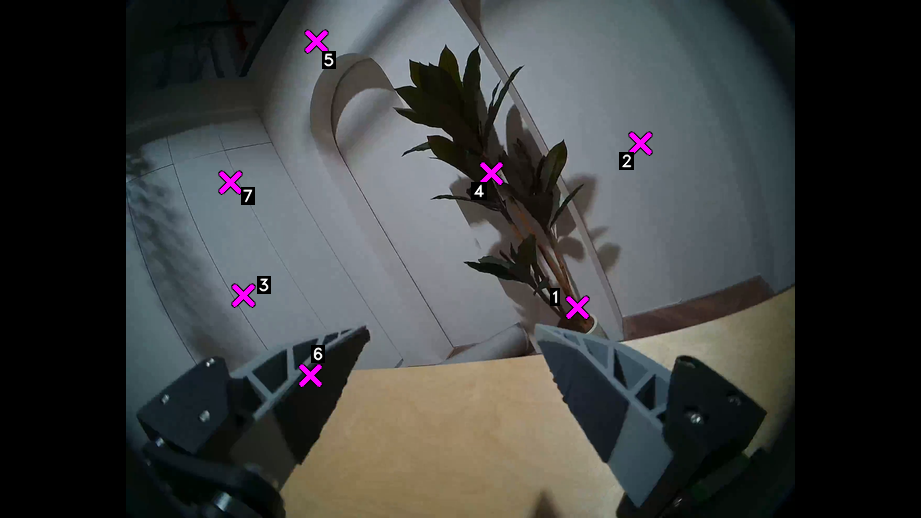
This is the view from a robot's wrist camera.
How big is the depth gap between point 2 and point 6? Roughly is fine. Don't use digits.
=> Ninety-four centimetres.
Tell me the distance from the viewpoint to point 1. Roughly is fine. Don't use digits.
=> One hundred sixteen centimetres.
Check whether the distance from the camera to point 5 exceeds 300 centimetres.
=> No.
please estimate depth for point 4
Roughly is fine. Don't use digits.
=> One hundred three centimetres.
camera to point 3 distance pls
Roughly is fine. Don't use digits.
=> One hundred forty-two centimetres.
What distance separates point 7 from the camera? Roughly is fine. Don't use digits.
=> One hundred fifty-two centimetres.
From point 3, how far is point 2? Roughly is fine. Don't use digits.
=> Two hundred thirty-one centimetres.
